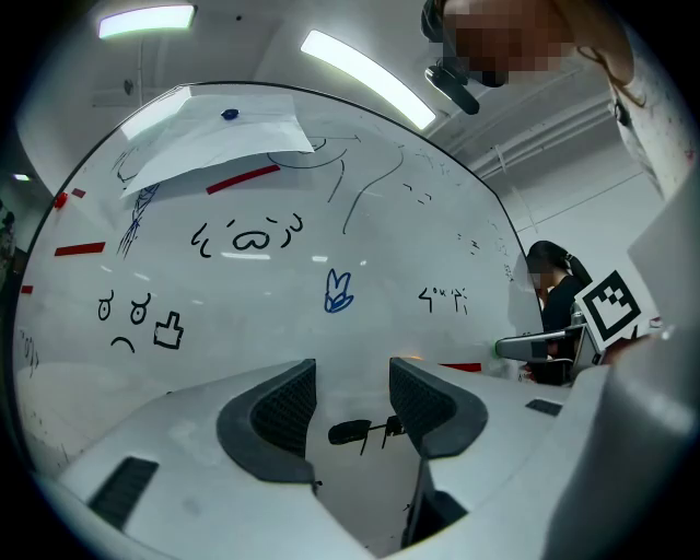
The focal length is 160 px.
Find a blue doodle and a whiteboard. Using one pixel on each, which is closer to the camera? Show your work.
Blue doodle: pixel (339, 300), depth: about 13.3 cm
Whiteboard: pixel (361, 252), depth: about 15.7 cm
Comparison: 13.3 < 15.7
Answer: blue doodle
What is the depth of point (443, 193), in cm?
28.2
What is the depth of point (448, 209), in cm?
26.4
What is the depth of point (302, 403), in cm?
8.9
